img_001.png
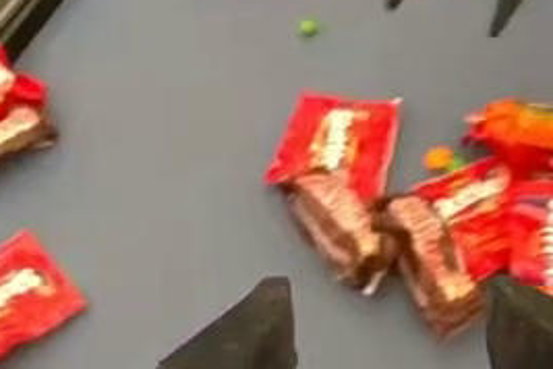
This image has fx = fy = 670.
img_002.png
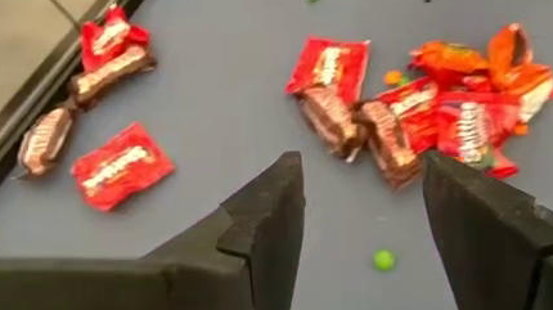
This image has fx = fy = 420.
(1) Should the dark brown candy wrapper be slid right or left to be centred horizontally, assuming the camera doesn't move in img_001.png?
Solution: left
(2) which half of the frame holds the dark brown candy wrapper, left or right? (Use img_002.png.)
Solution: right
